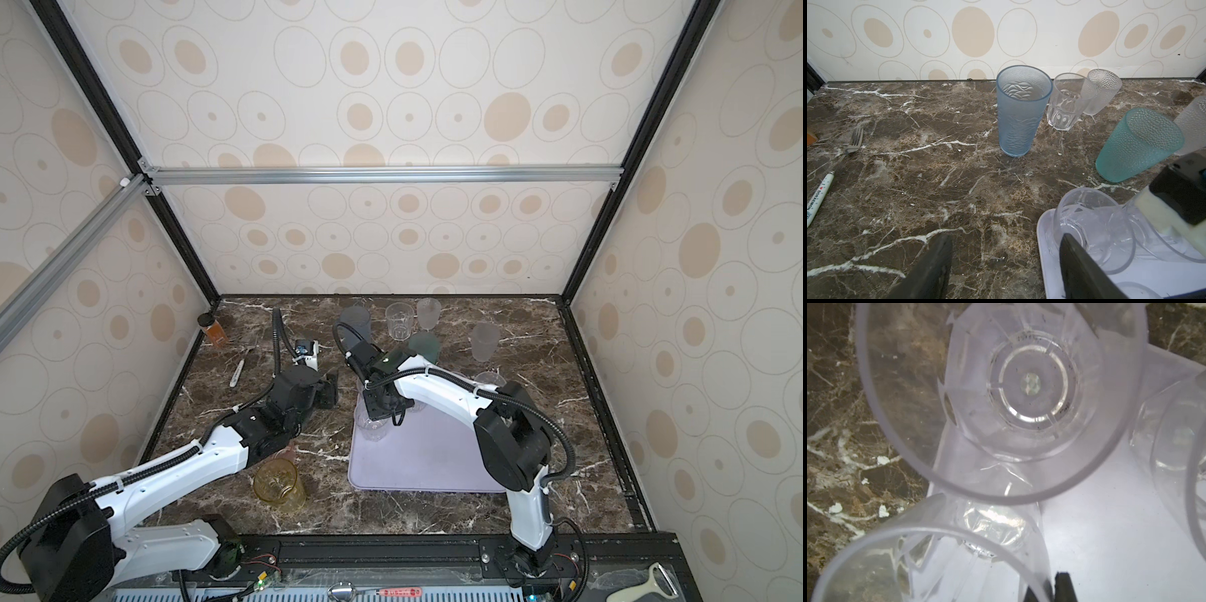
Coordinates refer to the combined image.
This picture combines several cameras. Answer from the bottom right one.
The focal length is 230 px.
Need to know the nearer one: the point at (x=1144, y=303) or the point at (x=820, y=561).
The point at (x=1144, y=303)
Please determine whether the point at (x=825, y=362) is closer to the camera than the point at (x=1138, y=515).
No
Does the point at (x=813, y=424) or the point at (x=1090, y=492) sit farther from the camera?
The point at (x=813, y=424)
